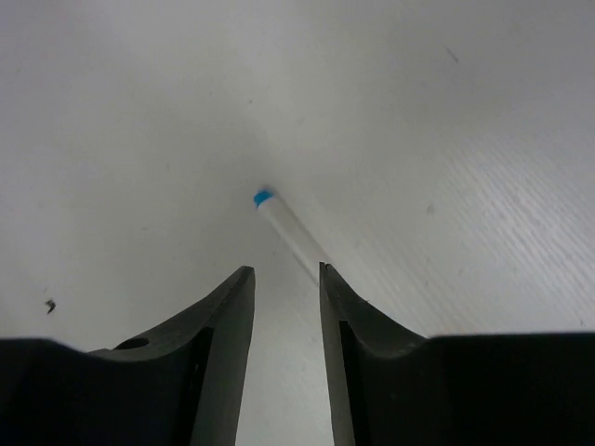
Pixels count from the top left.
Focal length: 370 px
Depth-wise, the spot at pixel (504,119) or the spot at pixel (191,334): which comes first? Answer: The spot at pixel (191,334).
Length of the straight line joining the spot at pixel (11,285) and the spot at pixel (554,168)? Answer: 0.376m.
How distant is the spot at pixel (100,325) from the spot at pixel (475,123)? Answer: 0.279m.
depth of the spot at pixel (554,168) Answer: 0.185m.
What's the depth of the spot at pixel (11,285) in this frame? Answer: 0.284m.
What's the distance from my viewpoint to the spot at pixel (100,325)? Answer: 0.266m.
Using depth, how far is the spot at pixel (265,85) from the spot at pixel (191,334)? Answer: 0.176m.
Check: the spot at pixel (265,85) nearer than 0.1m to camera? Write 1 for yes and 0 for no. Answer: 0
